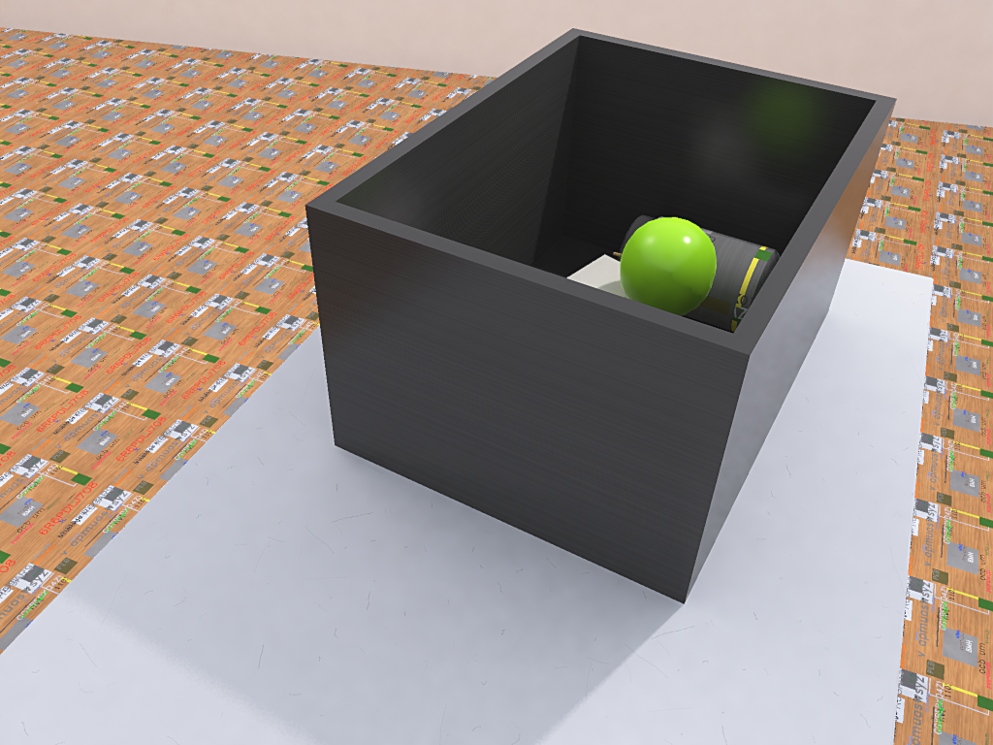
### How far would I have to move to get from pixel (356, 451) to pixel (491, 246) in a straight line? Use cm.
About 23.7 centimeters

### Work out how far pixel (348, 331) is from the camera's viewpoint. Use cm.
About 64.1 centimeters

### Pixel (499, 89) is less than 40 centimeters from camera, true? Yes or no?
No

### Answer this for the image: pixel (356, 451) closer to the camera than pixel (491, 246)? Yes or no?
Yes

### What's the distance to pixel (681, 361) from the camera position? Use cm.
About 50.7 centimeters

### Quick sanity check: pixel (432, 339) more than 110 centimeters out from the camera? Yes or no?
No

